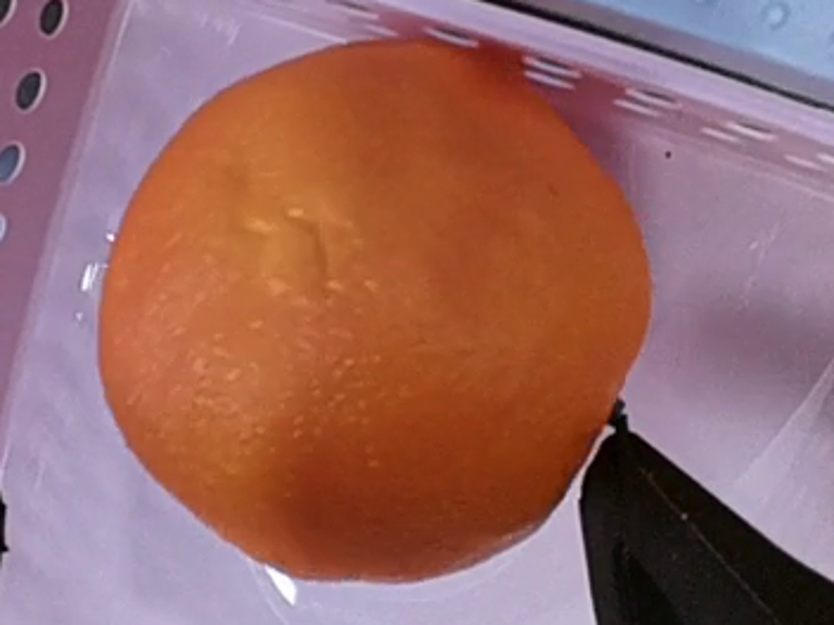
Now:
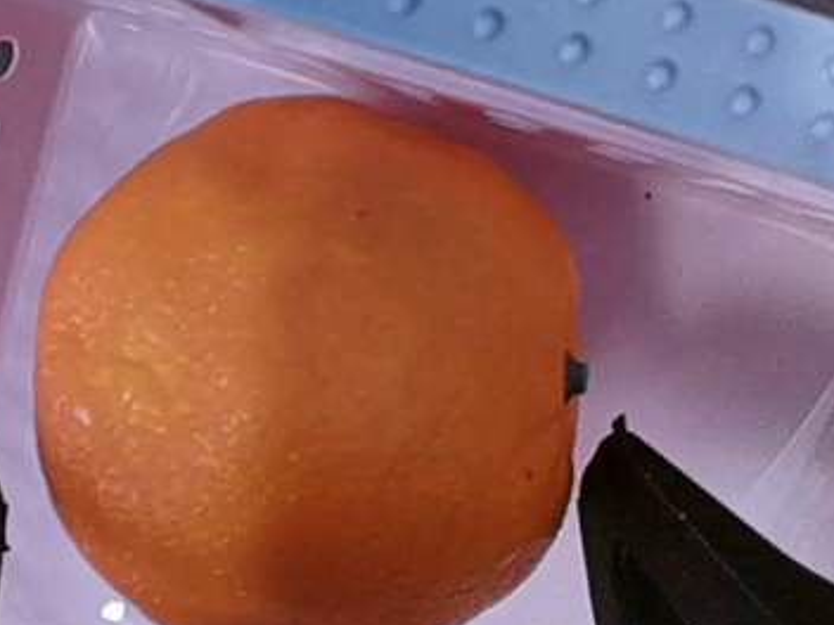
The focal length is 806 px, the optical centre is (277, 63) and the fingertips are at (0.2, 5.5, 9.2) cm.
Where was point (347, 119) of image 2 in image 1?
[405, 56]
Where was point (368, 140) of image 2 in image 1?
[426, 74]
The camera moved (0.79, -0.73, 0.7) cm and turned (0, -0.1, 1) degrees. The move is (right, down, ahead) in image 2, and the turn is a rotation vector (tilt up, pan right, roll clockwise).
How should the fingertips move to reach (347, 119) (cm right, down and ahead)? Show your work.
Same point in image 1: (405, 56)
Lens distortion: small
With the camera's turn undone = (405, 56) rotated by (0, 0.1, -1) degrees = (406, 54)
Parallax in y = 54 − 119 = -65 px
Pixels from centre = 54 − 63 = -9 px
Depth = (focal length × move down − pixels from centre × move ahead) / parallax = (806 × (-0.73) − (-9) × 0.7) / (-65) = (-588.38 − (-6.3)) / (-65) = -582.08 / (-65) = 9.0 cm
Right of the camera = (x − centre x) × depth / focal length = (347 − 277) × 9.0 / 806 = 0.8 cm
Down from the camera = (y − centre y) × depth / focal length = (119 − 63) × 9.0 / 806 = 0.6 cm
Offset = (right, down, depth) − fingertips = (0.8, 0.6, 9.0) − (0.2, 5.5, 9.2) = (0.6, -4.9, -0.2) cm
Between the fingers? no
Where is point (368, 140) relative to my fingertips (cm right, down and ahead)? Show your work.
Same point in image 1: (426, 74)
Lens distortion: small
With the camera's turn undone = (426, 74) rotated by (0, 0.1, -1) degrees = (428, 71)
Parallax in y = 71 − 140 = -69 px
Pixels from centre = 71 − 63 = 8 px
Depth = (focal length × move down − pixels from centre × move ahead) / parallax = (806 × (-0.73) − 8 × 0.7) / (-69) = (-588.38 − 5.6) / (-69) = -593.98 / (-69) = 8.6 cm
Right of the camera = (x − centre x) × depth / focal length = (368 − 277) × 8.6 / 806 = 1.0 cm
Down from the camera = (y − centre y) × depth / focal length = (140 − 63) × 8.6 / 806 = 0.8 cm
Offset = (right, down, depth) − fingertips = (1.0, 0.8, 8.6) − (0.2, 5.5, 9.2) = (0.8, -4.7, -0.6) cm
Between the fingers? no
